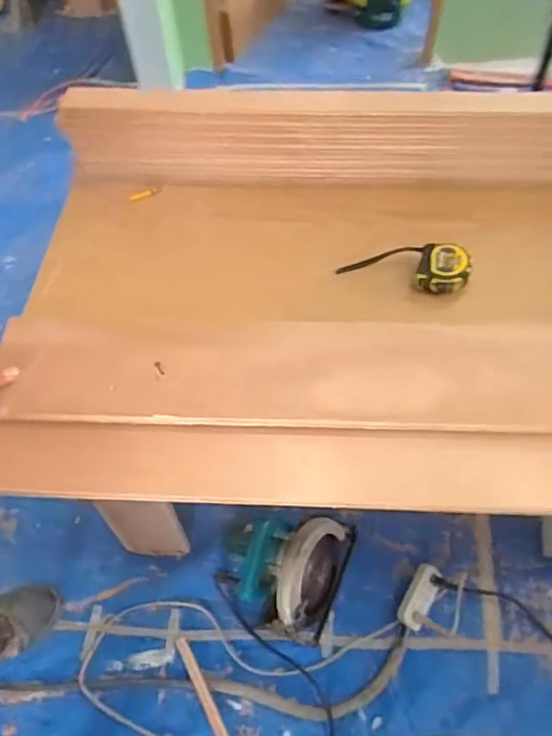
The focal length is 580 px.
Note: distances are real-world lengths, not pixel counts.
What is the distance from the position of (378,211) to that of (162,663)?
91.0 centimetres

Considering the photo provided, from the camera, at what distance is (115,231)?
0.890m

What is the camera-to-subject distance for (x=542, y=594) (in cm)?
114.3

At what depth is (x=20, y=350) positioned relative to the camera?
702 mm

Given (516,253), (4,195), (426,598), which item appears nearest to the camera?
(516,253)

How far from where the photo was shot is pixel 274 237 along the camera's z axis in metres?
0.873

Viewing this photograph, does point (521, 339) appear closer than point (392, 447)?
No

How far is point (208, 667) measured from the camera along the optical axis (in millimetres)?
1092

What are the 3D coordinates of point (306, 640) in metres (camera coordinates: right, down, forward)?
(0.058, 0.519, 1.103)

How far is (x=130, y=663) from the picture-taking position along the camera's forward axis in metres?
1.109

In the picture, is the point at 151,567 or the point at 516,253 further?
the point at 151,567

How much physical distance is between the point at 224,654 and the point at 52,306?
735mm

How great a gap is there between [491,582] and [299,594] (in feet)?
1.309

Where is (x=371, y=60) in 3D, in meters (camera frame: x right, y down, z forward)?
(0.386, -1.246, 2.346)

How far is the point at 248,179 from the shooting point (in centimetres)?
92.9

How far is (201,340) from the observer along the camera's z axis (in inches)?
28.91

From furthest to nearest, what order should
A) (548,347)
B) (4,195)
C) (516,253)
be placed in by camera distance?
(4,195) > (516,253) > (548,347)

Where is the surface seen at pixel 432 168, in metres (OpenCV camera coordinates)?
(0.243, -0.310, 0.899)

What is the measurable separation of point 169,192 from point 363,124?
327 mm

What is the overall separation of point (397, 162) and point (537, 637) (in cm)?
91.4

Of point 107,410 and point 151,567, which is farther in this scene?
point 151,567

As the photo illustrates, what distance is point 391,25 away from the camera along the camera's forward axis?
248.6 centimetres

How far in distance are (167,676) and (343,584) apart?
14.88 inches
